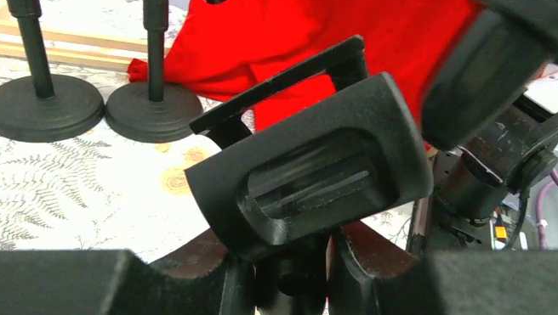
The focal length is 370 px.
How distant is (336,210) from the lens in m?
0.083

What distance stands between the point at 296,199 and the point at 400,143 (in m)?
0.026

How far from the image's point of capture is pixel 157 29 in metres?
0.371

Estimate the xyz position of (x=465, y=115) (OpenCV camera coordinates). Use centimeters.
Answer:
(4.7, -1.0, 8.9)

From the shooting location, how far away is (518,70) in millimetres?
82

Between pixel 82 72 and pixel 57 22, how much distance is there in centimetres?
15.2

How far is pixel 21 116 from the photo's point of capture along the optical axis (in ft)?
1.240

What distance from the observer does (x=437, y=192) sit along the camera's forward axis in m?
0.413

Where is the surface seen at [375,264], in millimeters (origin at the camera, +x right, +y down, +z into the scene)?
(19, 21, 73)

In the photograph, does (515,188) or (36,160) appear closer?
(515,188)

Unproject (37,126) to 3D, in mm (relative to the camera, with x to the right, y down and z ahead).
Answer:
(-240, -31, 374)

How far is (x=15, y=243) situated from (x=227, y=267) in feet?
0.965

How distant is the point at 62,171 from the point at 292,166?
346mm

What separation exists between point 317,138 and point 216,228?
30mm

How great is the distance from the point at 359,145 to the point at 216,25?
44.5 centimetres

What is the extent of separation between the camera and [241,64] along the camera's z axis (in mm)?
481

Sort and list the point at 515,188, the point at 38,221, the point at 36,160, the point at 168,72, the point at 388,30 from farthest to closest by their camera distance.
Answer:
the point at 168,72 → the point at 388,30 → the point at 36,160 → the point at 515,188 → the point at 38,221

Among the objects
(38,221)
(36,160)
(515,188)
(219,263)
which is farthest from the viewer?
(36,160)

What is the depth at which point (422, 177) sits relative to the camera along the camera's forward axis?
0.076 metres

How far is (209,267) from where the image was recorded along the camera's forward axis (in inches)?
2.79

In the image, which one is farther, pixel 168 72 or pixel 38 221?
pixel 168 72

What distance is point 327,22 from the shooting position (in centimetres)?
50.6

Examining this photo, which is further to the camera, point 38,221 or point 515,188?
point 515,188
